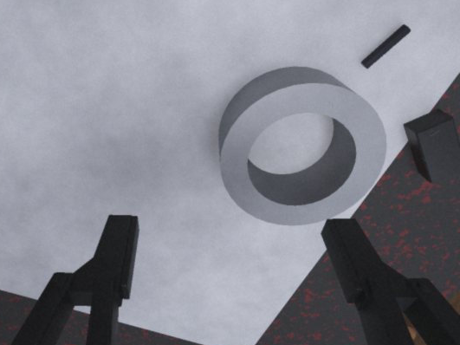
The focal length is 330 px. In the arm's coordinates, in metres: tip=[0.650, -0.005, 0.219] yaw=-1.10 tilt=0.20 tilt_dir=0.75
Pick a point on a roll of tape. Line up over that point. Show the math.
Roll of tape: at (321, 179)
Going straight down, the gripper lands at: (219, 108)
Offset right in the image ≈ 0.085 m
Offset up in the image ≈ -0.049 m
Image right, in the arm's axes = (cos(yaw), sin(yaw)) = (cos(-1.10), sin(-1.10)) = (0.454, -0.891)
Image up, in the arm's axes = (-sin(yaw), cos(yaw)) = (0.891, 0.454)
Move = offset right × image right + offset up × image up = 0.085 × (0.454, -0.891) + (-0.049) × (0.891, 0.454) = (-0.005, -0.098) m
Goal = tip + move = (0.650, -0.005) + (-0.005, -0.098) = (0.645, -0.103) m
Length of the move = √((-0.005)² + (-0.098)²) = 0.098 m
Lined up before moving (within 0.02 m)? 0.098 ≥ 0.02, so no
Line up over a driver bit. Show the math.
Driver bit: at (385, 46)
Going straight down, the gripper lands at: (219, 108)
Offset right in the image ≈ 0.114 m
Offset up in the image ≈ 0.052 m
Image right, in the arm's axes = (cos(yaw), sin(yaw)) = (cos(-1.10), sin(-1.10)) = (0.454, -0.891)
Image up, in the arm's axes = (-sin(yaw), cos(yaw)) = (0.891, 0.454)
Move = offset right × image right + offset up × image up = 0.114 × (0.454, -0.891) + 0.052 × (0.891, 0.454) = (0.098, -0.078) m
Goal = tip + move = (0.650, -0.005) + (0.098, -0.078) = (0.748, -0.083) m
Length of the move = √(0.098² + (-0.078)²) = 0.125 m
Lined up before moving (within 0.02 m)? 0.125 ≥ 0.02, so no
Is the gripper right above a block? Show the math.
Block: at (434, 145)
Going straight down, the gripper lands at: (219, 108)
Offset right in the image ≈ 0.165 m
Offset up in the image ≈ -0.018 m
Image right, in the arm's axes = (cos(yaw), sin(yaw)) = (cos(-1.10), sin(-1.10)) = (0.454, -0.891)
Image up, in the arm's axes = (-sin(yaw), cos(yaw)) = (0.891, 0.454)
Move = offset right × image right + offset up × image up = 0.165 × (0.454, -0.891) + (-0.018) × (0.891, 0.454) = (0.059, -0.155) m
Goal = tip + move = (0.650, -0.005) + (0.059, -0.155) = (0.709, -0.160) m
Length of the move = √(0.059² + (-0.155)²) = 0.166 m
Lined up (within 0.02 m)? 0.166 ≥ 0.02, so no
